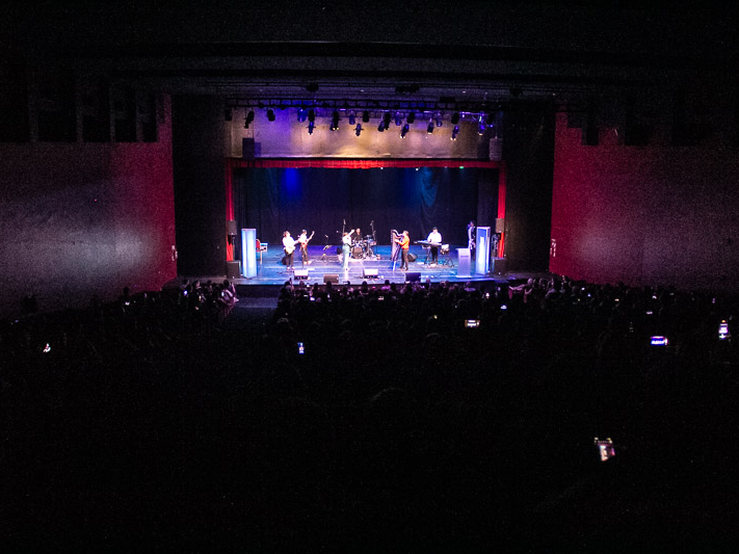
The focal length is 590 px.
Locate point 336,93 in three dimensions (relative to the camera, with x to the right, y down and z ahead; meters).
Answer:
(-0.92, -5.09, 16.38)

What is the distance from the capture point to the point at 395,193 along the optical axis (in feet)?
80.5

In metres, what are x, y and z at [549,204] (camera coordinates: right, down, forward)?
(5.80, -2.35, 19.19)

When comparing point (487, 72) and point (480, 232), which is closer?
point (487, 72)

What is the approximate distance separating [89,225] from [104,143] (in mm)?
1860

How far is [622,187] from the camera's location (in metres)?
15.2

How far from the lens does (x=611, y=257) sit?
51.4ft

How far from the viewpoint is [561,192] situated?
60.7 feet

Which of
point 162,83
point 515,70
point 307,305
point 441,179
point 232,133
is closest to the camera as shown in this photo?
point 307,305

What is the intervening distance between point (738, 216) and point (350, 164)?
10.5 meters

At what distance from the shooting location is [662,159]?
13.6 metres

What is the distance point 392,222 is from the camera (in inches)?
973

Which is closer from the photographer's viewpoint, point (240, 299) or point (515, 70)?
point (515, 70)

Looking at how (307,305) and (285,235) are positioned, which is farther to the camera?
(285,235)

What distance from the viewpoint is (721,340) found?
782 cm

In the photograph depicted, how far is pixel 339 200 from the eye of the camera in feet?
79.2

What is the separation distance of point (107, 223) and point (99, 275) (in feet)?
3.94

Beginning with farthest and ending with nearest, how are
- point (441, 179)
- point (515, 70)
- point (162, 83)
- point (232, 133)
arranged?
point (441, 179) > point (232, 133) > point (162, 83) > point (515, 70)

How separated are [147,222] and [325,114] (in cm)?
614

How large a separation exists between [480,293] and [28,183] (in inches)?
327

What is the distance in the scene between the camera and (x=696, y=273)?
12718 millimetres

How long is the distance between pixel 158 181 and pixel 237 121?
310cm

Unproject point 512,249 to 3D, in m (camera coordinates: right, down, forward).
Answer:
(4.60, -0.87, 19.08)
